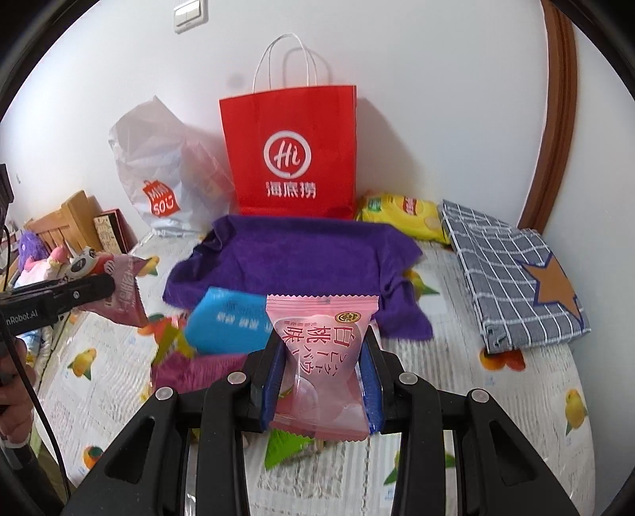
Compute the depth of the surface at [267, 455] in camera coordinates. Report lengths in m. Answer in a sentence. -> The distance between the lens and the surface at [267, 455] is 0.163 metres.
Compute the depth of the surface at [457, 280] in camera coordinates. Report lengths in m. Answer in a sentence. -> The distance between the lens and the surface at [457, 280] is 0.356 metres.
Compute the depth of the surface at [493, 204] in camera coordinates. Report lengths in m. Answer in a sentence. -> The distance between the lens and the surface at [493, 204] is 0.467 metres.
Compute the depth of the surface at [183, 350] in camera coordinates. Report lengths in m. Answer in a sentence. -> The distance between the lens and the surface at [183, 350] is 0.190 metres.
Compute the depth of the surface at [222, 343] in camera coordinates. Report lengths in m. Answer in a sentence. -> The distance between the lens and the surface at [222, 343] is 0.221 metres.
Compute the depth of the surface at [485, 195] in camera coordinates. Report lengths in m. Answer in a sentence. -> The distance between the lens and the surface at [485, 195] is 0.460 metres.
